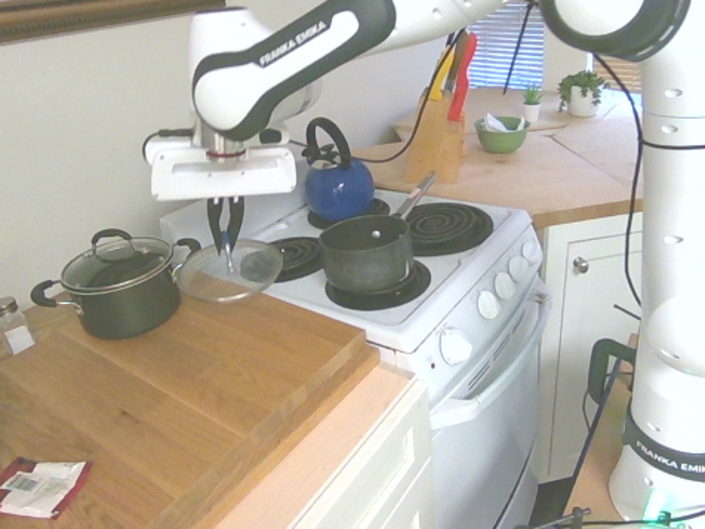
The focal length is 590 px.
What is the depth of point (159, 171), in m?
0.79
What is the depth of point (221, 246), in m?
0.88
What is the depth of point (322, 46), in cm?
59.9
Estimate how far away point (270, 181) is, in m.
0.85
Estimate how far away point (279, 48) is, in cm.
61.1
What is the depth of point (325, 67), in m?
0.61
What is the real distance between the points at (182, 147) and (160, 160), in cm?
3.4
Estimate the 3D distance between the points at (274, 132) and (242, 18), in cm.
15.4
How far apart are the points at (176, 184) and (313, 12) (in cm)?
34.1
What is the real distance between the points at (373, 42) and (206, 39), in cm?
24.8
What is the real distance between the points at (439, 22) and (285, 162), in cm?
33.1
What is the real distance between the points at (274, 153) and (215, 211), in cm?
12.3
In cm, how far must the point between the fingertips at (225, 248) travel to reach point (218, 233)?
3.5
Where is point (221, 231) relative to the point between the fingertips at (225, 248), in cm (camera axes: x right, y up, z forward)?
0.0, 2.6, -2.6
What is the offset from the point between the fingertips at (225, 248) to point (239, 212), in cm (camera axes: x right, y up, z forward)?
2.7, 5.4, -3.0
